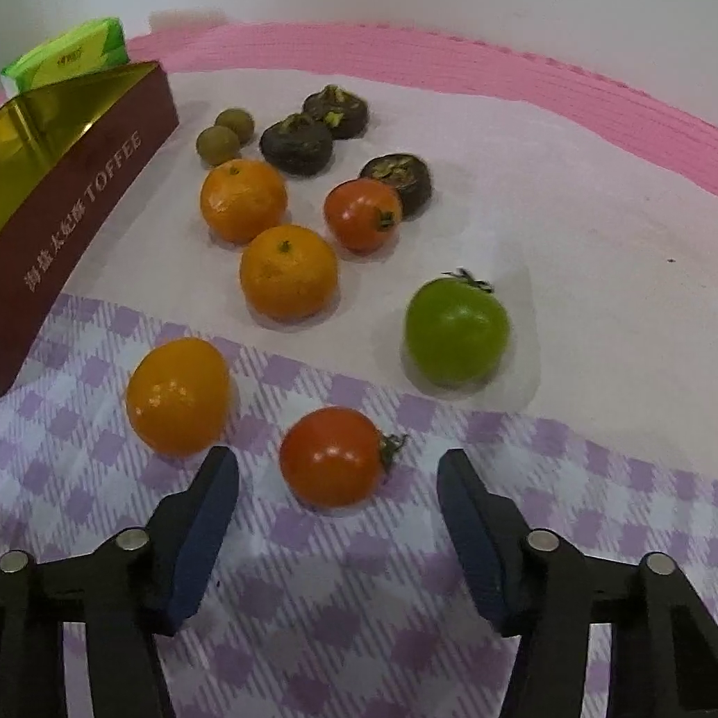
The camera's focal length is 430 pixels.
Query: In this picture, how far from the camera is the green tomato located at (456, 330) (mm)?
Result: Around 133 millimeters.
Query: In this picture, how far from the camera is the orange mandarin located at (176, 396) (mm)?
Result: Around 123 millimeters.
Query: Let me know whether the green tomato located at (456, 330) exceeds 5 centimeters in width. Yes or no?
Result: no
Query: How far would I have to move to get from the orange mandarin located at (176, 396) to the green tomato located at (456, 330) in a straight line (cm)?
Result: Approximately 9.0 centimeters.
